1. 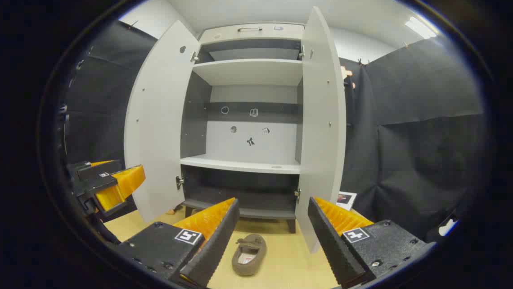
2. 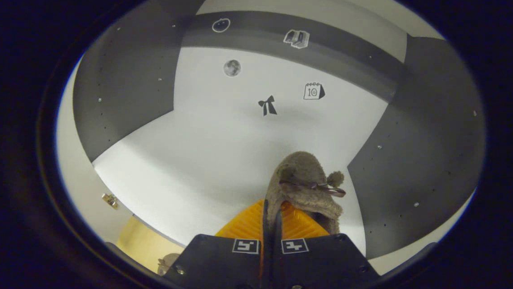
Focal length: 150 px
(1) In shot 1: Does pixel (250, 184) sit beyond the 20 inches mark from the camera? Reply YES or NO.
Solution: YES
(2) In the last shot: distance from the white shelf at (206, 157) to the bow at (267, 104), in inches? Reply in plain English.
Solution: Roughly 6.2 inches in a straight line.
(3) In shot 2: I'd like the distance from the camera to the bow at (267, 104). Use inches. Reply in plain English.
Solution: It's about 10.5 inches away.
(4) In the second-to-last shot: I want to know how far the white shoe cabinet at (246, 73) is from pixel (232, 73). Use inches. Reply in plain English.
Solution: Close to 2.6 inches.
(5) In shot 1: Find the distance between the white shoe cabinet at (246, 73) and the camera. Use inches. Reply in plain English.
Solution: 22.9 inches.
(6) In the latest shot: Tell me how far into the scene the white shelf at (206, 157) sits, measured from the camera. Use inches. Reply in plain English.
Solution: The camera is 9.6 inches from the white shelf at (206, 157).
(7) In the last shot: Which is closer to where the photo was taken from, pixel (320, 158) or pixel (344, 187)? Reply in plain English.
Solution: Pixel (344, 187) is nearer.
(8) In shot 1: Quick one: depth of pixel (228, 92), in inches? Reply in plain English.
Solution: Pixel (228, 92) sits about 29.0 inches away.
